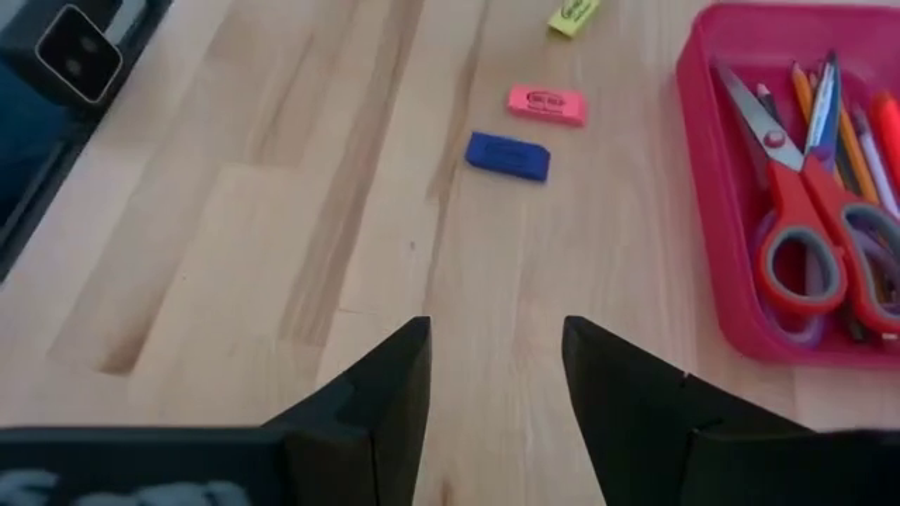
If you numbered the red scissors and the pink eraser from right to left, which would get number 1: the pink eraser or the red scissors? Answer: The red scissors
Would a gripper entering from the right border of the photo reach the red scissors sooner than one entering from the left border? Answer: Yes
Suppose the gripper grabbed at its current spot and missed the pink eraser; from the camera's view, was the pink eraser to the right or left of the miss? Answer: Right
